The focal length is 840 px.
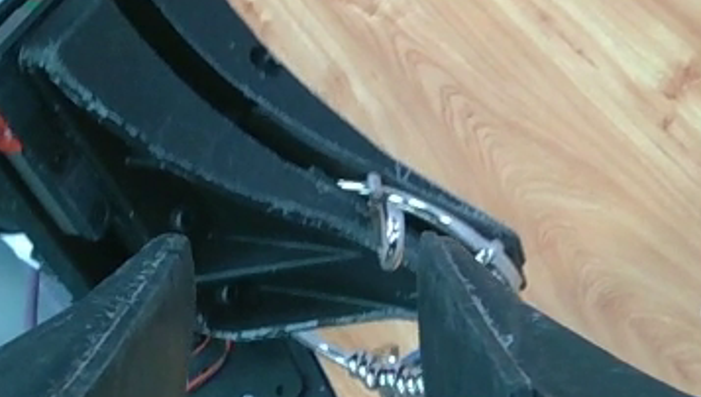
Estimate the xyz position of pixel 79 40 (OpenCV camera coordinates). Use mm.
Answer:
(-55, -32, 166)

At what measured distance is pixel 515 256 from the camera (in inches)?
8.13

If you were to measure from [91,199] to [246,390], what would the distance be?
0.37 meters

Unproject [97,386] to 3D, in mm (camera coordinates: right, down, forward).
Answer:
(-26, 19, 85)

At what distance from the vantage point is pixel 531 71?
0.56 meters

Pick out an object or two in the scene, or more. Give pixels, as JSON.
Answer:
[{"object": "keyring", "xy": [391, 219]}]

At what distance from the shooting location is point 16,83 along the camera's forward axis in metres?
0.17

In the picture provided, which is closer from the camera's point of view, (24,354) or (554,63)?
(24,354)

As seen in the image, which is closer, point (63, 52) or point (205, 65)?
point (63, 52)

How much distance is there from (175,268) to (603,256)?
15.96 inches

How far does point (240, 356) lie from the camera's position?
1.806 feet

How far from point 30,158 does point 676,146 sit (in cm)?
42.1

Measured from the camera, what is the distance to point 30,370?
8.7 cm

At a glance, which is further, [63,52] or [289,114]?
[289,114]

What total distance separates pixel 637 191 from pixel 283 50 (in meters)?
0.29

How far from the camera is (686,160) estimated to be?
1.639 feet

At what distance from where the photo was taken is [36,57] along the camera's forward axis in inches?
6.41

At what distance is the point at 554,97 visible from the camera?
54.7cm
